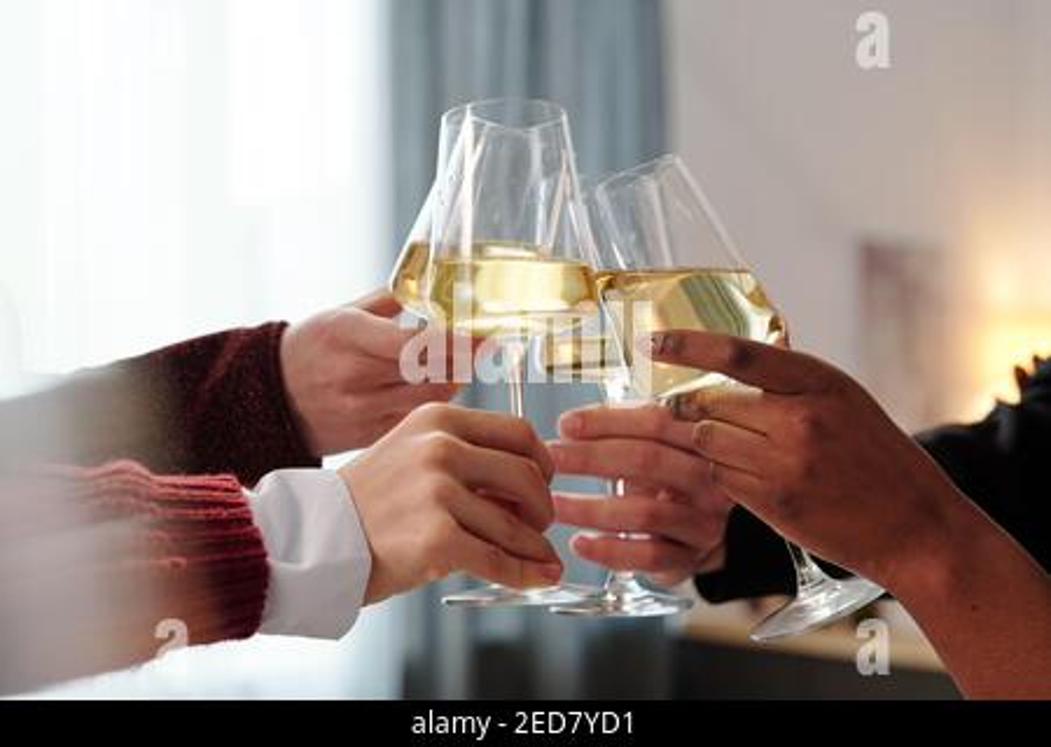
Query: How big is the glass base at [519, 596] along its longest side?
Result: 0.072 meters.
